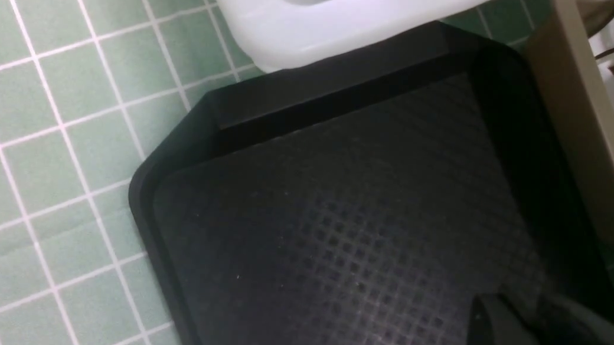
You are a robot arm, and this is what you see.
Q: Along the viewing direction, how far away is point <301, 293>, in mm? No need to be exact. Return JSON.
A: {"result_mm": 365}
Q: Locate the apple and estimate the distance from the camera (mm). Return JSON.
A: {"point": null, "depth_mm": null}
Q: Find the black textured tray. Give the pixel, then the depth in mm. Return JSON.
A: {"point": [319, 237], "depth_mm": 372}
